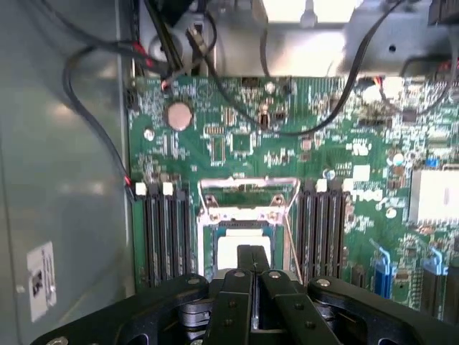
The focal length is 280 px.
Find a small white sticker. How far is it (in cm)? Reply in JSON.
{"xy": [40, 259], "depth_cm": 12.3}
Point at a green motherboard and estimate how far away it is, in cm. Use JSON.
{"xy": [340, 181], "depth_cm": 21.0}
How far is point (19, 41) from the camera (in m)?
0.112
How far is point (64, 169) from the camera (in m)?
0.142
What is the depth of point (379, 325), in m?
0.084
